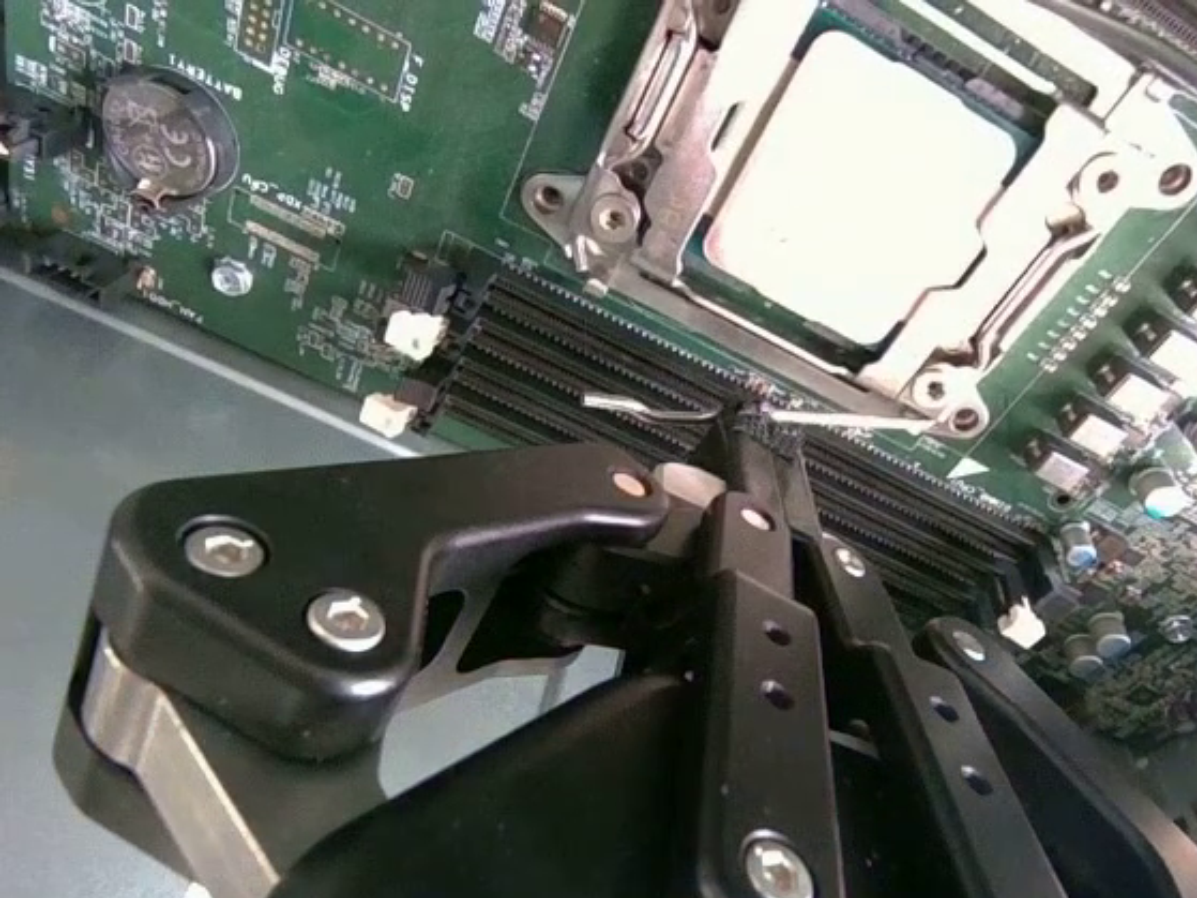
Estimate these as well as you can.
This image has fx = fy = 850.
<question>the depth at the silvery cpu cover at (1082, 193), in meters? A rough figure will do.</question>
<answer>Approximately 0.14 m.</answer>
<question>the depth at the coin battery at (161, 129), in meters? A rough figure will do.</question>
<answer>Approximately 0.15 m.</answer>
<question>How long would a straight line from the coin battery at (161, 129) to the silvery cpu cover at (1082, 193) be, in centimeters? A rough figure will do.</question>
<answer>Around 16 cm, point to point.</answer>
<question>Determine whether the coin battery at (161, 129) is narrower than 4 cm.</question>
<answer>Yep.</answer>
